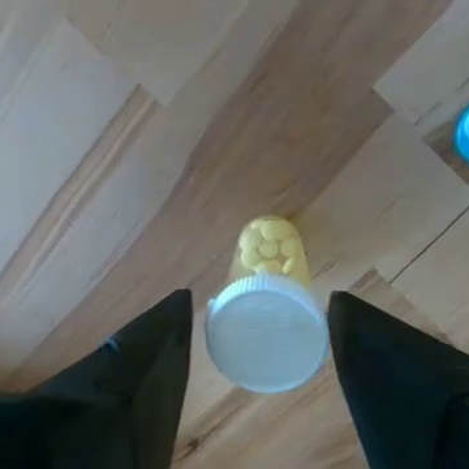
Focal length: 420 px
> For this image, determine the depth of the white cap seen at <266, 319>. Measure in centimetres. No need to be exact.
9 cm
> How about the white cap seen at <266, 319>, does it exceed 1.4 cm across?
yes
